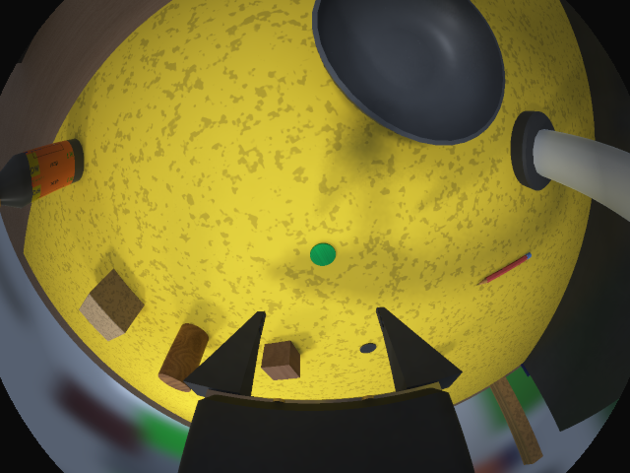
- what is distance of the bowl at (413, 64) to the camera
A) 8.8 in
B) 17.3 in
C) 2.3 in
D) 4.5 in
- D) 4.5 in
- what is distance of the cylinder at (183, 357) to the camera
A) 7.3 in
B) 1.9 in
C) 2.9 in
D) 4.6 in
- A) 7.3 in
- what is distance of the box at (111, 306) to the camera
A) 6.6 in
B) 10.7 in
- A) 6.6 in
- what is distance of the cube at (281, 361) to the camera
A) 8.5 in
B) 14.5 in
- A) 8.5 in
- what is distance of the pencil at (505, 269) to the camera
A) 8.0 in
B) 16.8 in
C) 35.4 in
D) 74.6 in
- A) 8.0 in
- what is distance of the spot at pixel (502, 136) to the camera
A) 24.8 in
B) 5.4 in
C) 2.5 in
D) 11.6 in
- B) 5.4 in
